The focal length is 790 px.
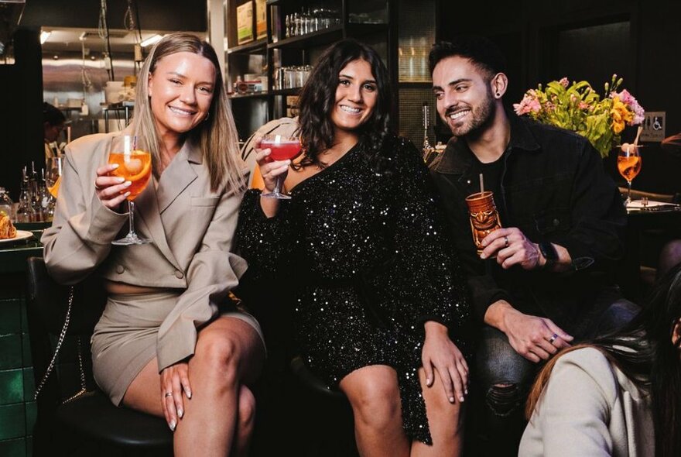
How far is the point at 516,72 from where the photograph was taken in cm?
695

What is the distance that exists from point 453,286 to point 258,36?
6.16 metres

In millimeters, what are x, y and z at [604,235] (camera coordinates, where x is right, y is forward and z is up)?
(816, 2443, -20)

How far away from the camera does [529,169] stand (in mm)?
2547

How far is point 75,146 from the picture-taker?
7.67 feet

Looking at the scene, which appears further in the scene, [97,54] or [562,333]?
[97,54]

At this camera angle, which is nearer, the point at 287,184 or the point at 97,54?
the point at 287,184

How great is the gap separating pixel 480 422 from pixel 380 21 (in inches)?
156

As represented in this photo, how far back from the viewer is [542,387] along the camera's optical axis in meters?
1.52

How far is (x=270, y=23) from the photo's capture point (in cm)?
761

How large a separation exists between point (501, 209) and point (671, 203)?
69.9 inches

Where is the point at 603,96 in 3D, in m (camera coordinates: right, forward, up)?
(2.16, 6.50, 1.09)

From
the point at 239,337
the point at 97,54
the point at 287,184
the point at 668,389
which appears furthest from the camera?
the point at 97,54

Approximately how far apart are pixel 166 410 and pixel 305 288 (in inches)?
24.9

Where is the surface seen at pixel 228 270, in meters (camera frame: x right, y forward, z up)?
(-0.32, 2.28, -0.12)

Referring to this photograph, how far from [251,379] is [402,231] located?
2.25 feet

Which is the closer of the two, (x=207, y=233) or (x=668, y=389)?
(x=668, y=389)

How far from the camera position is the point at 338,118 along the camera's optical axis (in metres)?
2.58

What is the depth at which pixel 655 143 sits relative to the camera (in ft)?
17.6

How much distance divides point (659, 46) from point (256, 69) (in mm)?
4850

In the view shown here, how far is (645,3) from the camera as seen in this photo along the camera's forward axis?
5.34 meters

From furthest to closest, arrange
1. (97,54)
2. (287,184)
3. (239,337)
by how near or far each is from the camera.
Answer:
(97,54) > (287,184) > (239,337)

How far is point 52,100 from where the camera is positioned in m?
9.19
